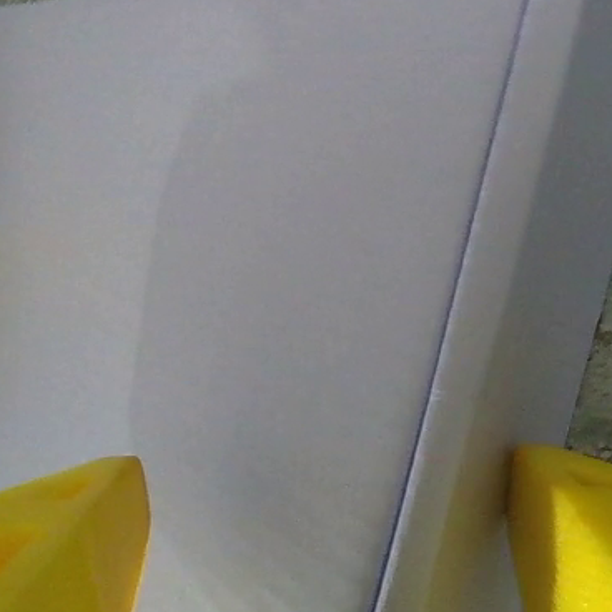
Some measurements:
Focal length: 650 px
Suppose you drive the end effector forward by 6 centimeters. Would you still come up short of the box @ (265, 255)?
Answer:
No.
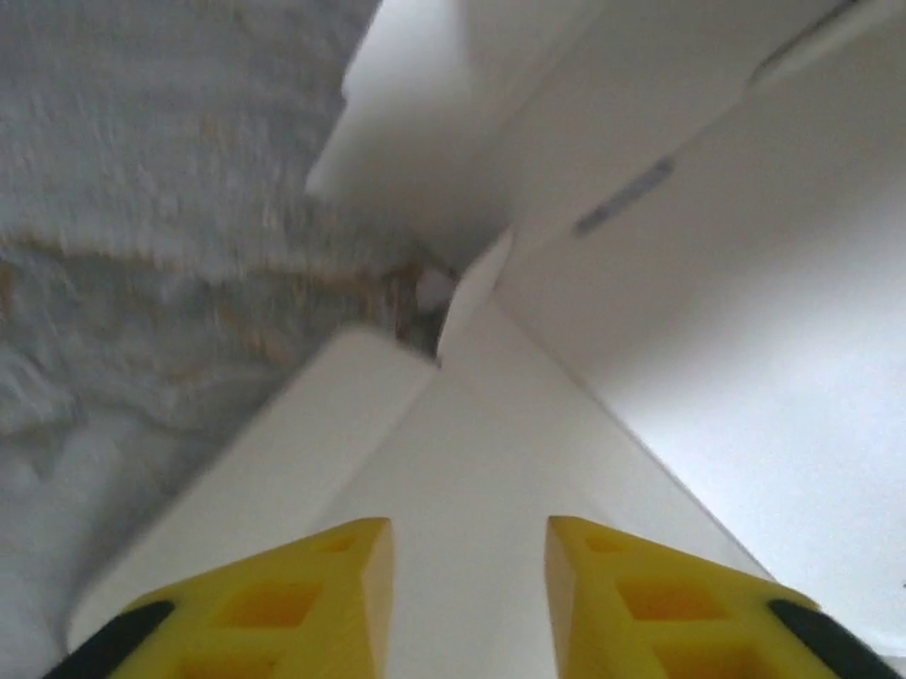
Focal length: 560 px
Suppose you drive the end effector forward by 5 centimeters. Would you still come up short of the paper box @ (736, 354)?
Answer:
Yes.
